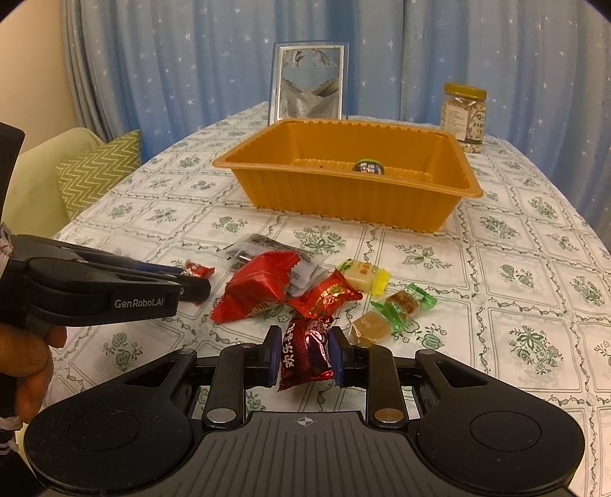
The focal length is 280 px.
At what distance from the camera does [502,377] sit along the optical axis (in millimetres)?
146

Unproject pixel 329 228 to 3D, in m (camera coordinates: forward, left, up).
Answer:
(0.288, -0.025, 0.036)

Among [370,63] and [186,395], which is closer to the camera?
[186,395]

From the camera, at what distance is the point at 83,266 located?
0.350 feet

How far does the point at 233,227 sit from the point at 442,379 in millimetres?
268

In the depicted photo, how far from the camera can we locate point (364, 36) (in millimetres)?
578

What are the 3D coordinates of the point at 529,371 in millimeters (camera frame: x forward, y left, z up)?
(144, -158, -75)

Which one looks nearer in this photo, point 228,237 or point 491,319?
point 491,319

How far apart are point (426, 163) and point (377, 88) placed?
450mm

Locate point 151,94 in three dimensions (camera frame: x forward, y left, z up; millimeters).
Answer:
(924, 646, 717)

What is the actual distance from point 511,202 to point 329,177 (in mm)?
280

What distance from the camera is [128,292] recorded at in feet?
0.361

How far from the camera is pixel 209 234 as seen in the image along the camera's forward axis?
0.956 ft

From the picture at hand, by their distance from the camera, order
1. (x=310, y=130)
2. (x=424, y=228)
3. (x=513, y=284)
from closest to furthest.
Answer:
1. (x=513, y=284)
2. (x=424, y=228)
3. (x=310, y=130)

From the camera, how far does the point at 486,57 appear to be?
1.672 feet

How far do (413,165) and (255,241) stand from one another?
283mm

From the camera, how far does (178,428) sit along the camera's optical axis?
0.049m

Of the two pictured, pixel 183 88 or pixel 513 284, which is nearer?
pixel 513 284

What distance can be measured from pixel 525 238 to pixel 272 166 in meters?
0.298

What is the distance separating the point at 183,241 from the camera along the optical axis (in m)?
0.284

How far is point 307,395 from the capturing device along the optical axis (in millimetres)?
156

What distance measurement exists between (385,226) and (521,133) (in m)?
0.795

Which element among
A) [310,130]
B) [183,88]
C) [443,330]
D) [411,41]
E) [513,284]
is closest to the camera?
[443,330]
